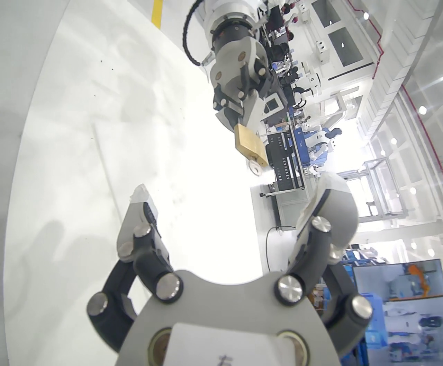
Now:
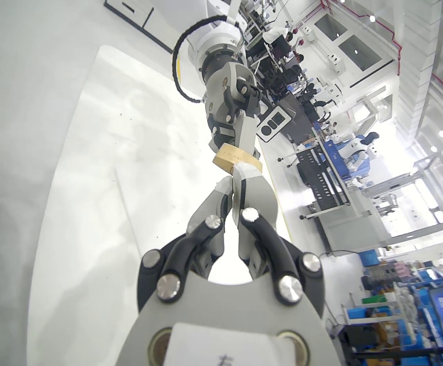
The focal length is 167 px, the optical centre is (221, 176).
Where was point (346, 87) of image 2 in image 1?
[325, 79]
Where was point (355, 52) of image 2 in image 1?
[342, 45]
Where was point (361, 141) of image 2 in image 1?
[325, 134]
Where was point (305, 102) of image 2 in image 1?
[285, 85]
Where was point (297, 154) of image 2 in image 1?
[268, 135]
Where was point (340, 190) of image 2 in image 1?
[298, 175]
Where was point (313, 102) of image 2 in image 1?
[293, 87]
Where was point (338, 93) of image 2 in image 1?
[317, 83]
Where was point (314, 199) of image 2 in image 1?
[275, 180]
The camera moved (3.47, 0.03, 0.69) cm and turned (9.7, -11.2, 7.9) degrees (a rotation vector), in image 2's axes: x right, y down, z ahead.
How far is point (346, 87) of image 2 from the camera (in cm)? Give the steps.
Match in image 1: (325, 79)
Lens distortion: too large to triangulate
Depth by eye ≈ 478.6 cm
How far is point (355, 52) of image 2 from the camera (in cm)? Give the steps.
Match in image 1: (342, 45)
Lens distortion: too large to triangulate
Depth by eye ≈ 470.1 cm
